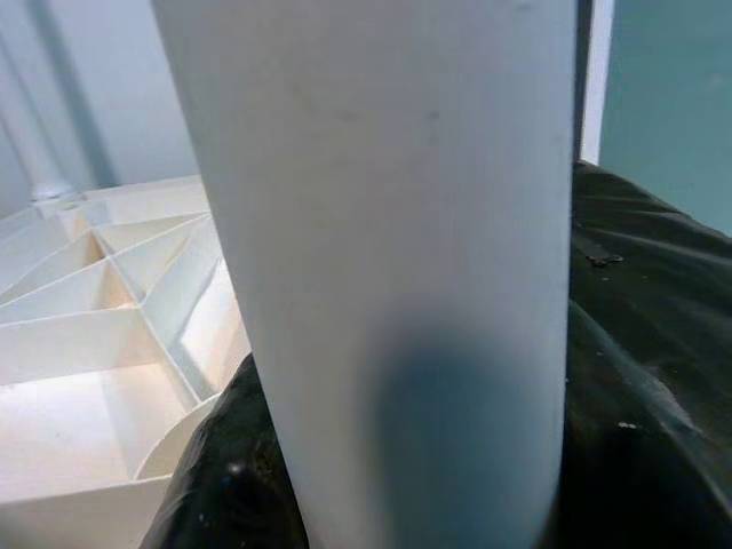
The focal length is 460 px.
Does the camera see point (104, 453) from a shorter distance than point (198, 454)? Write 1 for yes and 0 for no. 0
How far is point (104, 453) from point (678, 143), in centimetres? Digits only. 101.7
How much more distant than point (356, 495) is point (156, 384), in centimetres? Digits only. 21.6
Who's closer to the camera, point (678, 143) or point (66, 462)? point (66, 462)
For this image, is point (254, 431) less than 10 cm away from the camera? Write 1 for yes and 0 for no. 1
